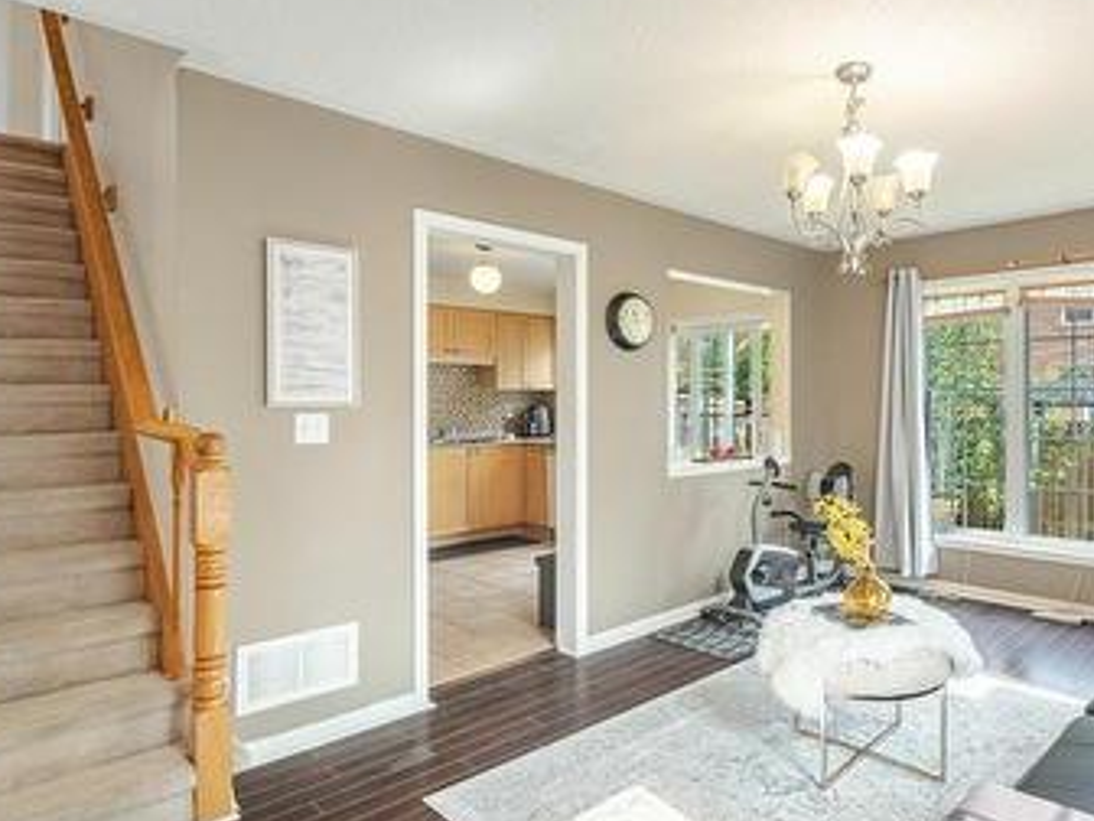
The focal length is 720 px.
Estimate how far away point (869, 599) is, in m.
2.569
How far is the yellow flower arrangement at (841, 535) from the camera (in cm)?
255.1
